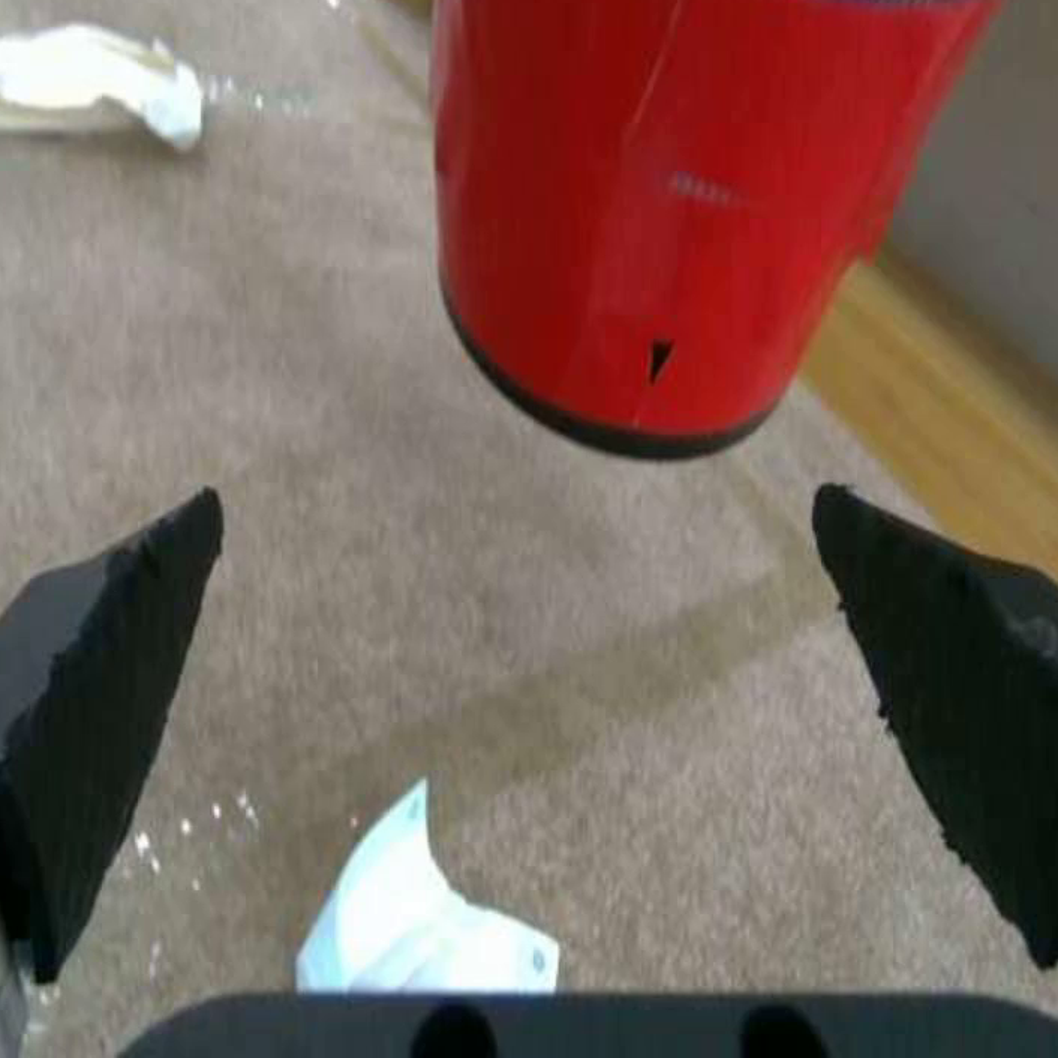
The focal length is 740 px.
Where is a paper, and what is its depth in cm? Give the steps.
Location: (80, 78)
Opposite edges: (16, 131), (30, 33)
Apparent size = √((30 - 16)² + (131 - 33)²) = 99 px
Actual size ≈ 6.8 cm
Distance = focal length · actual size / apparent size = 740 · 6.8 / 99 = 50.8 cm
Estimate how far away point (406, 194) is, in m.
0.716
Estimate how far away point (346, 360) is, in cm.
50.7
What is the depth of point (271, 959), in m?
0.265
